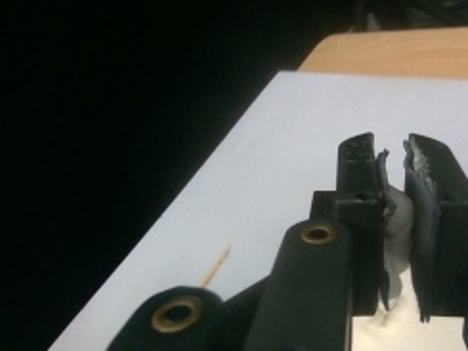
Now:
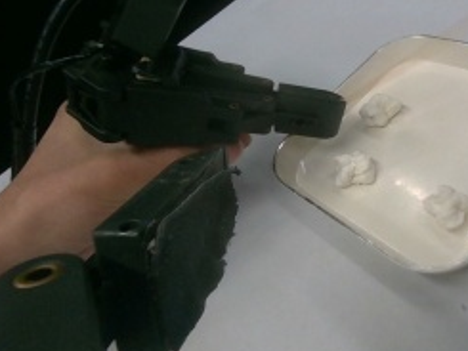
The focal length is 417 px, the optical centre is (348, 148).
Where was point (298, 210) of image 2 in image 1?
out of view
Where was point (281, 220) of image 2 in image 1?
out of view
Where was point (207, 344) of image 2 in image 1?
out of view
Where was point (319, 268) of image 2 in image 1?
out of view
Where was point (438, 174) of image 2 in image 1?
out of view
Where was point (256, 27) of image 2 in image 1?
[247, 178]
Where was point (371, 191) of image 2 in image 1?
out of view
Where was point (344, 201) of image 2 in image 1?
out of view
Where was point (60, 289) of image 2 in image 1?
on the gripper
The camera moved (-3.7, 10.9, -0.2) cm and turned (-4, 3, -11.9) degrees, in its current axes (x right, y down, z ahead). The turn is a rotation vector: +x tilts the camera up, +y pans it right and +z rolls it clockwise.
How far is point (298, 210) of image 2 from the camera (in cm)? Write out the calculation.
In image 1: out of view, so can't triangulate
Depth by eye ≈ 25.8 cm
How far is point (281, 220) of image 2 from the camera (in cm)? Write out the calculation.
In image 1: out of view, so can't triangulate
Depth by eye ≈ 25.7 cm
